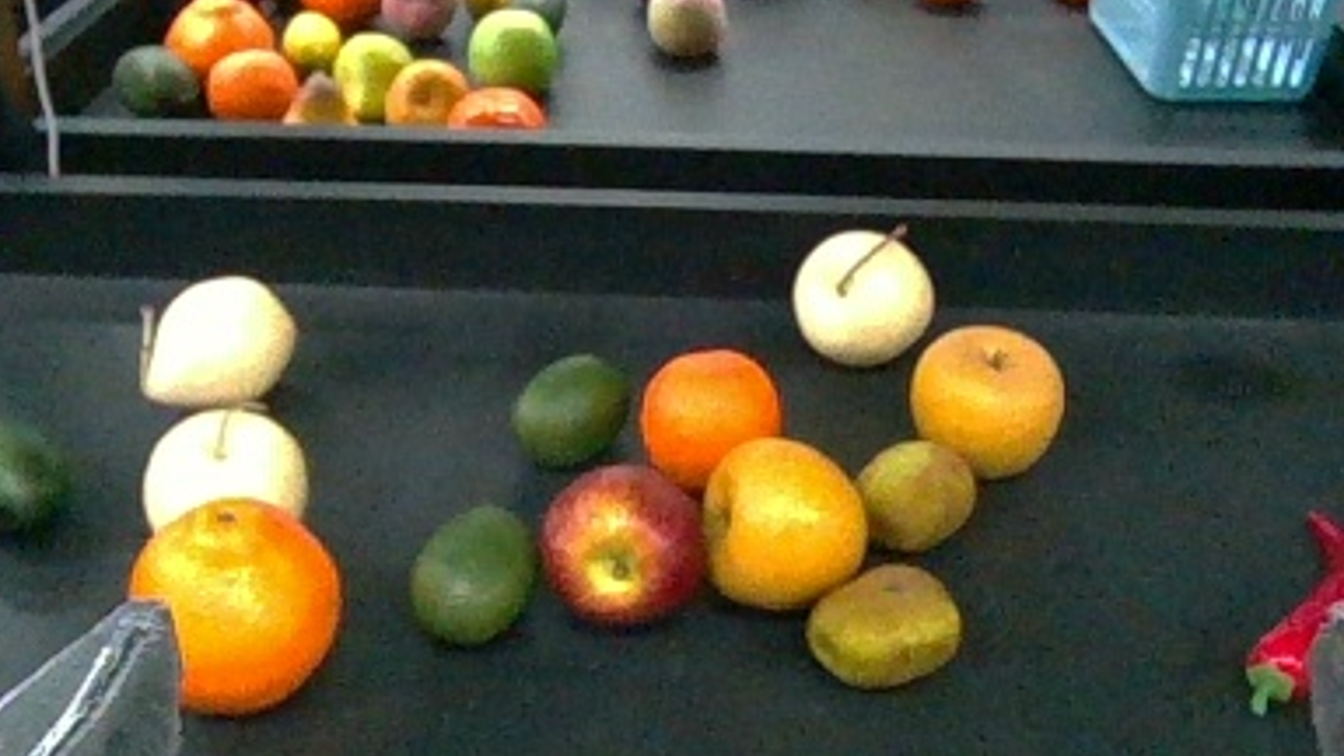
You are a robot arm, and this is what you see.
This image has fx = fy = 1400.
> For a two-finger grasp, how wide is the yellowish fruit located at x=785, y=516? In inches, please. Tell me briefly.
3.2 in wide.
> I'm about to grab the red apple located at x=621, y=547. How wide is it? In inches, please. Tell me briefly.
Best guess: 3.2 in.
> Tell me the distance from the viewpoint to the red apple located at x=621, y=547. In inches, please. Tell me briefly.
Close to 27.1 in.
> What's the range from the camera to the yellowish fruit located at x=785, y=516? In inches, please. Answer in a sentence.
The camera is 27.0 in from the yellowish fruit located at x=785, y=516.
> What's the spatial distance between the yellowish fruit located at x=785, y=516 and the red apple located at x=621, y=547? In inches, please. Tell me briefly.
About 3.2 in.
